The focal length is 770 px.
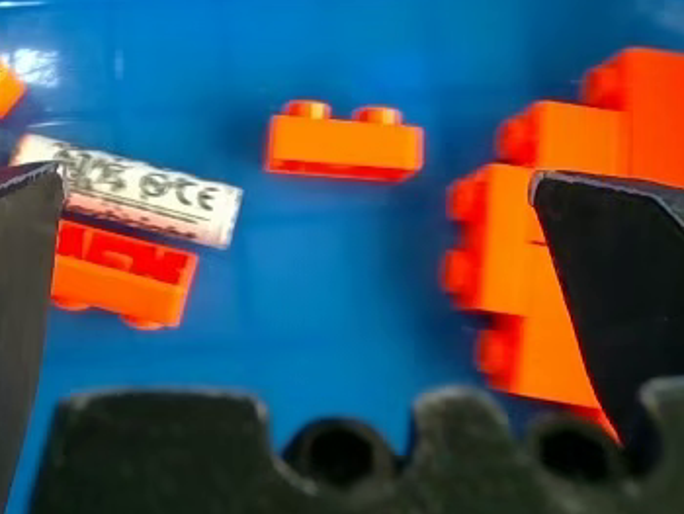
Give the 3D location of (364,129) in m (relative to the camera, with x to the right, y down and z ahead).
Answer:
(0.004, -0.026, 0.155)

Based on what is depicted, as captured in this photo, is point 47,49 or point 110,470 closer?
point 110,470

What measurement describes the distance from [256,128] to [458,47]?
0.163 feet

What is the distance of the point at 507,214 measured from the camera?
156 millimetres

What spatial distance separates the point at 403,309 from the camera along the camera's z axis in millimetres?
166

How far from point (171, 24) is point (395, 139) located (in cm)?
5.6

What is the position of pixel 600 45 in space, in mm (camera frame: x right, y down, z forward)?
(60, -49, 181)

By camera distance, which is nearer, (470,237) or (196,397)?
(196,397)

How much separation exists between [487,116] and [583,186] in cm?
8.4

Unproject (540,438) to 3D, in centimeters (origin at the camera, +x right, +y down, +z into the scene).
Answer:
(1.3, 1.2, 5.6)

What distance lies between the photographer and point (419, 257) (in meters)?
0.168

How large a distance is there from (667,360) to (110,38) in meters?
0.128

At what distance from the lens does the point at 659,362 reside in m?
0.082

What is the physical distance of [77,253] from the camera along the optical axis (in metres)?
0.148

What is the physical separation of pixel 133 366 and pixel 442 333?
64 mm

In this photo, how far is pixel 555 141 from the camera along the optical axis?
160 millimetres

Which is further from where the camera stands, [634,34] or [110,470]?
[634,34]

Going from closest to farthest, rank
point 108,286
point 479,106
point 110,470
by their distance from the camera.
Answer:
point 110,470 < point 108,286 < point 479,106

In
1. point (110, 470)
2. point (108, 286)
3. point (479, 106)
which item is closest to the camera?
point (110, 470)

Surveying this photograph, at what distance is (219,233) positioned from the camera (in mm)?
150

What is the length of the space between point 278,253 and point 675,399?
0.371ft

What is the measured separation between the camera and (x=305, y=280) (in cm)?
16.3

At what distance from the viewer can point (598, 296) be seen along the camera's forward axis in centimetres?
9.4
